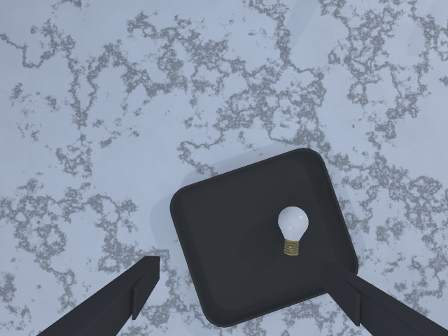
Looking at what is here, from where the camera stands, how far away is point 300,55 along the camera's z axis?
21.6 centimetres

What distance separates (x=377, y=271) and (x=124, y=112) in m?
0.268

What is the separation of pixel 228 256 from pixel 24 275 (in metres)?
0.180

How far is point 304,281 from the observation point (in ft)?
0.685

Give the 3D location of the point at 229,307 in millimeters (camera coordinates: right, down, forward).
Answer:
(5, 122, 207)

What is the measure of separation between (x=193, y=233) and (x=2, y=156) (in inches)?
7.23

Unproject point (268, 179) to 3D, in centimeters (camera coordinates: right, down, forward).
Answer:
(4.0, 1.0, 21.0)

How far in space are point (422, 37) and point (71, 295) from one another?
393 mm

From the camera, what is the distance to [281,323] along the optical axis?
8.30 inches

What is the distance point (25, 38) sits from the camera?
214 millimetres

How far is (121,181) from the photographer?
0.212 metres

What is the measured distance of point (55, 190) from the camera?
0.211m

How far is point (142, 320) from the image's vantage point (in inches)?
8.24

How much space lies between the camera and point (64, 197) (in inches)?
8.30
